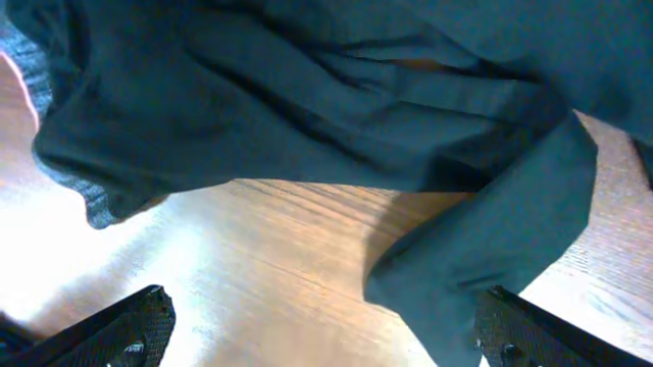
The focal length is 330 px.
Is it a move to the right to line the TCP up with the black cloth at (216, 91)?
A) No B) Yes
A)
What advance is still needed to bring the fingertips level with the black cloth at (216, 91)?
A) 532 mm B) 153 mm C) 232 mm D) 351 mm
C)
